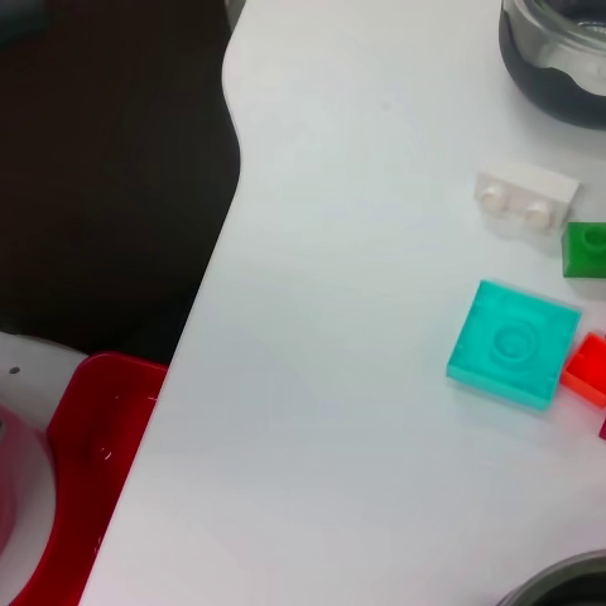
Is the teal block at (516, 335) small enough across to fit a 2cm opening? (yes/no)
No
